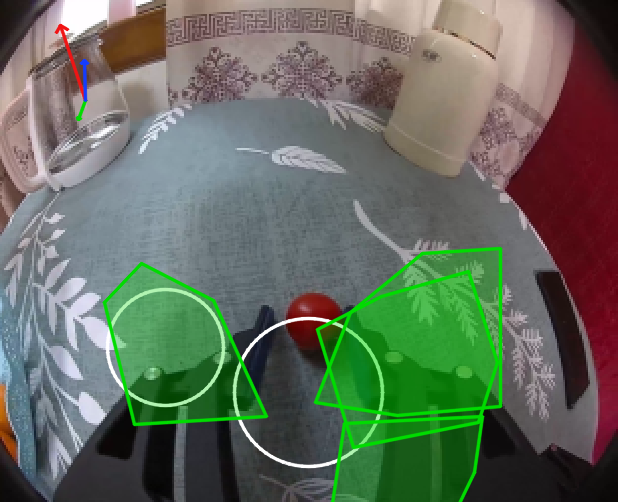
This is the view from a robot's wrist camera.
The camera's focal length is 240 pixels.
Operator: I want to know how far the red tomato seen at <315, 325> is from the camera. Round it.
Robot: I'd say 11 cm.
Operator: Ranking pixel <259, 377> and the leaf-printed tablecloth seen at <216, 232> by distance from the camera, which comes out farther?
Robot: The more distant is the leaf-printed tablecloth seen at <216, 232>.
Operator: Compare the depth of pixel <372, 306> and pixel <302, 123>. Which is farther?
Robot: The farther one is pixel <302, 123>.
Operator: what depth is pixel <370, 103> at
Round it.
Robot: That's 43 cm.
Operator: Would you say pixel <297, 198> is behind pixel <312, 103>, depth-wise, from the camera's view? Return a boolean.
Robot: false
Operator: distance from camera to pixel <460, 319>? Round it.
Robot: It's about 14 cm away.
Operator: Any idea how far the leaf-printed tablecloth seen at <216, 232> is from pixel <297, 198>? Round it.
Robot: Roughly 7 cm.
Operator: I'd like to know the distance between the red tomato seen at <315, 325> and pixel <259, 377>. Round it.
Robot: My estimate is 4 cm.
